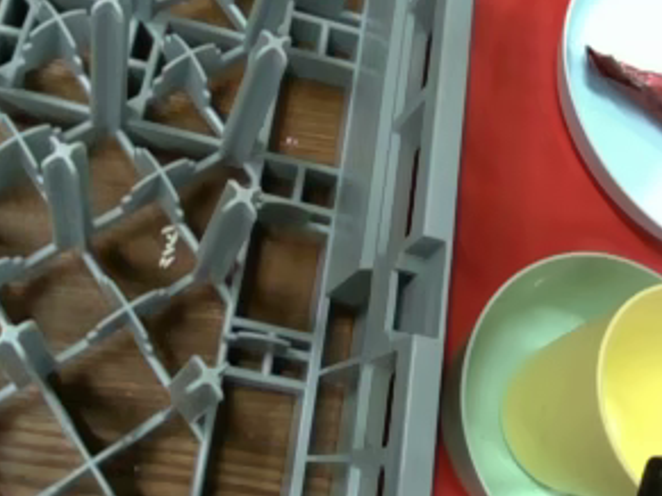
The estimated depth of the spot at (608, 151) from the camera is 14.4in.
The depth at the spot at (203, 137) is 11.7in.
The range from the camera to the spot at (185, 328) is 11.2in.
The distance from the spot at (271, 349) to the spot at (483, 265) is 4.2in.
